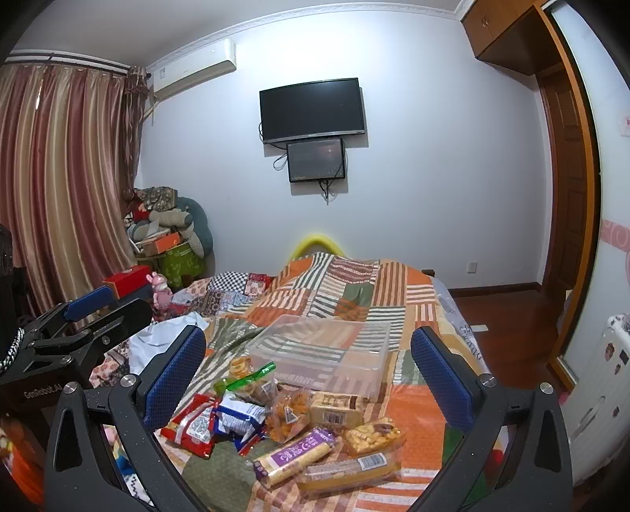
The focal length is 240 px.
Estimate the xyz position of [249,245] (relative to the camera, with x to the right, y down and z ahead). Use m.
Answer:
(-0.465, -0.133, 1.917)

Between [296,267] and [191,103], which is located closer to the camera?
[296,267]

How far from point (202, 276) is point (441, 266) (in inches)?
80.01

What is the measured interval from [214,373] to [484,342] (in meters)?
1.52

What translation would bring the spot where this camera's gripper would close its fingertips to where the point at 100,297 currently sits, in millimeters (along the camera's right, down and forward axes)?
(-197, -3, 37)

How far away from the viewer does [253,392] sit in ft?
1.02

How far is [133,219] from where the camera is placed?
1732 mm

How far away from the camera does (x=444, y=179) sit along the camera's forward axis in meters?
1.49

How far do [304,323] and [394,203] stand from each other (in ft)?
4.48

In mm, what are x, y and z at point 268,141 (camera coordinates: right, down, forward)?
(-278, -855, 1567)

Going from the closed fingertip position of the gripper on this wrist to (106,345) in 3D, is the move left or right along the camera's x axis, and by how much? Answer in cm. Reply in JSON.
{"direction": "left", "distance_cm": 11.1}

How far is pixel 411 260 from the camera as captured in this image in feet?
5.69

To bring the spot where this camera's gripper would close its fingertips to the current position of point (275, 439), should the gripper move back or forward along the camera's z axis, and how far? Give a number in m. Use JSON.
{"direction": "forward", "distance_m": 0.134}

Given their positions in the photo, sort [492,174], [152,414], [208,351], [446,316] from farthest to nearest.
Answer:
[492,174] → [446,316] → [208,351] → [152,414]

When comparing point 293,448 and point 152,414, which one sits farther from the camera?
point 293,448

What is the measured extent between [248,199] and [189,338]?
6.003 feet

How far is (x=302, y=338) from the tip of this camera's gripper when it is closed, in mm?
447

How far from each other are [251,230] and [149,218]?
88.8cm

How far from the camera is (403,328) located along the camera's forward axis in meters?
0.62

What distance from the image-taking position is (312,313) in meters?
0.76

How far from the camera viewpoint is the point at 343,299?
812mm

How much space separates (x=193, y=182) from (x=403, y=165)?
1.68m

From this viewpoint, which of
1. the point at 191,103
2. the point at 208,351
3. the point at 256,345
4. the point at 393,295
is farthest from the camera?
the point at 191,103

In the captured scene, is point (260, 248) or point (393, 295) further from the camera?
point (260, 248)

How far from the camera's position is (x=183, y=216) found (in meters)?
1.73

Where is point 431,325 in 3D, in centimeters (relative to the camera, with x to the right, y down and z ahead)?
(34.2, 17.5, 59.5)

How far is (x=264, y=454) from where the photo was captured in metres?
0.25
